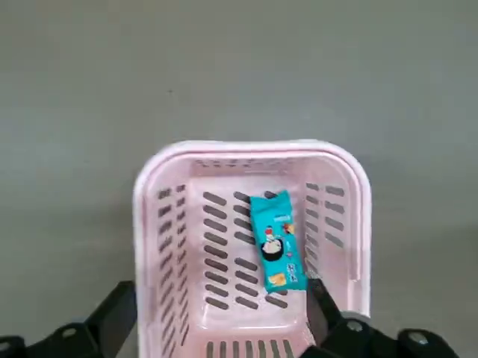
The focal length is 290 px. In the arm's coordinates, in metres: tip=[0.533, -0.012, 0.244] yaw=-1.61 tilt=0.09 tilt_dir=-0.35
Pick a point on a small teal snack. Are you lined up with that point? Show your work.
Small teal snack: pixel (271, 214)
Spot straight below the gripper: (229, 215)
Gap right in the picture ≈ 0.054 m
Gap up in the picture ≈ 0.005 m
Picture right, in the arm's axes = (cos(yaw), sin(yaw)) = (cos(-1.61), sin(-1.61)) = (-0.039, -0.999)
Picture up, in the arm's axes = (-sin(yaw), cos(yaw)) = (0.999, -0.039)
Move = gap right × picture right + gap up × picture up = 0.054 × (-0.039, -0.999) + 0.005 × (0.999, -0.039) = (0.003, -0.054) m
Target = tip + move = (0.533, -0.012) + (0.003, -0.054) = (0.536, -0.066) m
Distance to move = √(0.003² + (-0.054)²) = 0.054 m
Lined up (within 0.02 m)? 0.054 ≥ 0.02, so no
